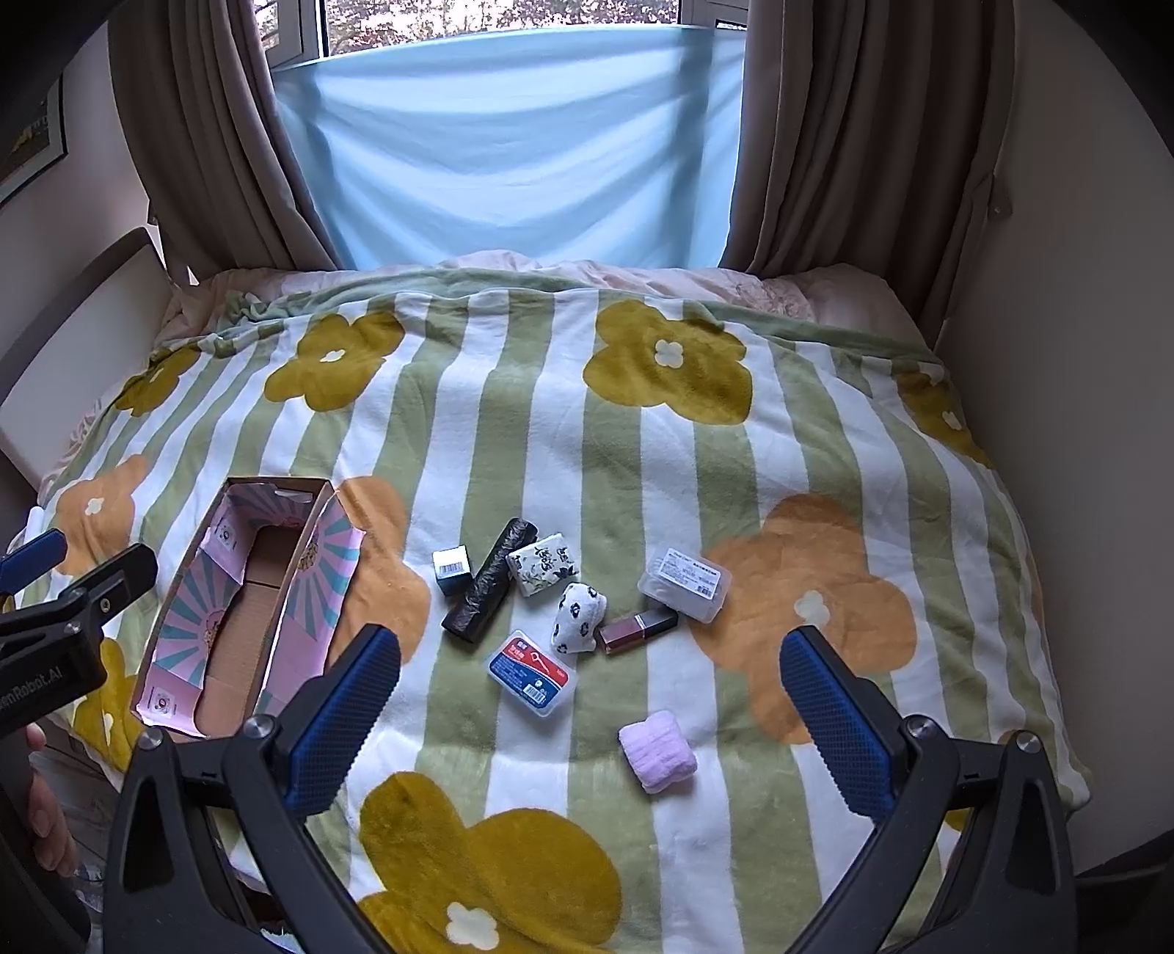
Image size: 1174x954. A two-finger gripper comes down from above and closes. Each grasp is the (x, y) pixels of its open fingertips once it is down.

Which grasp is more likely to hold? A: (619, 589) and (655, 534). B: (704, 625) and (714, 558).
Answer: B

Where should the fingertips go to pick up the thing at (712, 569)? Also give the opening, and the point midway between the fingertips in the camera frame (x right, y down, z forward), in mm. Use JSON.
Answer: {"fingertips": [[682, 617], [711, 556]], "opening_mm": 84, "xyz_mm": [116, 88, 458]}

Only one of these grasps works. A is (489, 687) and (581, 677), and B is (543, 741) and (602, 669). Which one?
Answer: A

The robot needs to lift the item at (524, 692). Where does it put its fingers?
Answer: [[508, 704], [555, 647]]

